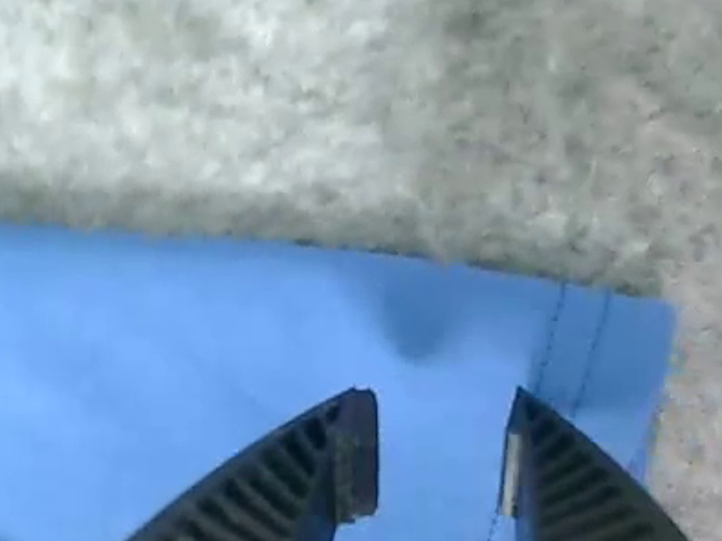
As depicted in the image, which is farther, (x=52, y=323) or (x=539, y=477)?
(x=52, y=323)

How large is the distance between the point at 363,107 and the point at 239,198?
0.027m

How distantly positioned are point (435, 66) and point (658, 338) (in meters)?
0.060

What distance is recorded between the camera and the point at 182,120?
5.44 inches

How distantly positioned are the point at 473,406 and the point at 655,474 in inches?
1.66

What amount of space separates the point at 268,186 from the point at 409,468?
0.056 metres

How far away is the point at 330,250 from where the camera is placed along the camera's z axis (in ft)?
0.454

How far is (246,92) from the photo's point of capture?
13.5cm

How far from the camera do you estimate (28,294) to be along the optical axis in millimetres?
141

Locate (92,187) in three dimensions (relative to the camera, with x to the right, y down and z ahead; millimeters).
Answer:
(-45, -14, 144)

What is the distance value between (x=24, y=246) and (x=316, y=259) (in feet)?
0.155

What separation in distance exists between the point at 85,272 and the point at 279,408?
0.039 meters

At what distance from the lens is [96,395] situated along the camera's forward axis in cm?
14.6

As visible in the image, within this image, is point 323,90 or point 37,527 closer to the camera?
point 323,90

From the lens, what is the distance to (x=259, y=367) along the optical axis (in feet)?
0.464

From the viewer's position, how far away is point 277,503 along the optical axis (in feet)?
0.348

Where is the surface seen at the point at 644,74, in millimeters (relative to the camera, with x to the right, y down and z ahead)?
(44, -31, 127)

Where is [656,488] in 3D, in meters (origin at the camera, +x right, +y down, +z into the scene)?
(0.057, 0.042, 0.156)

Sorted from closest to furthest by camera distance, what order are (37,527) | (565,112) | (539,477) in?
(539,477), (565,112), (37,527)

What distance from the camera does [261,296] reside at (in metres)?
0.137

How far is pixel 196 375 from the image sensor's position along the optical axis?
143 millimetres

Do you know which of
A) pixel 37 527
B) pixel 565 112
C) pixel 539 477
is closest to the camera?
pixel 539 477
